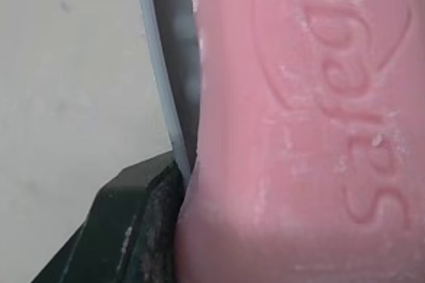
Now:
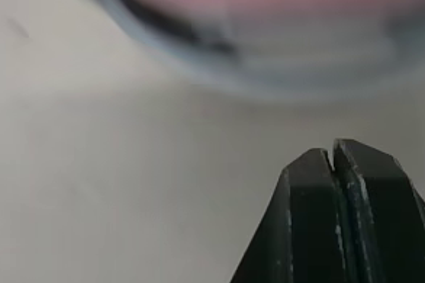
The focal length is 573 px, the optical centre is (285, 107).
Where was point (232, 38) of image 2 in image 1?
moved
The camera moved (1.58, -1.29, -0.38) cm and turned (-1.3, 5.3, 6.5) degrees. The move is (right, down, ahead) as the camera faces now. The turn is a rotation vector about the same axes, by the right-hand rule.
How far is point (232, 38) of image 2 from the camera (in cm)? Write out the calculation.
In image 1: it moved, so can't triangulate
Estimated depth ≈ 11.3 cm
